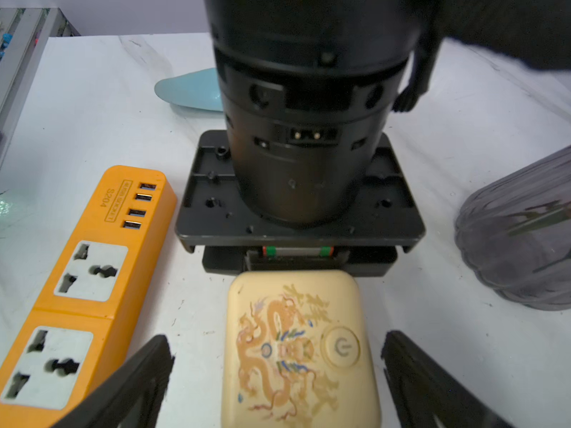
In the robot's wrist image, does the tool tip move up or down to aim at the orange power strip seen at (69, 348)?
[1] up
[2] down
[2]
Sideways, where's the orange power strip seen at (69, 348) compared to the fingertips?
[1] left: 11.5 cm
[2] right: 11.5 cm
[1]
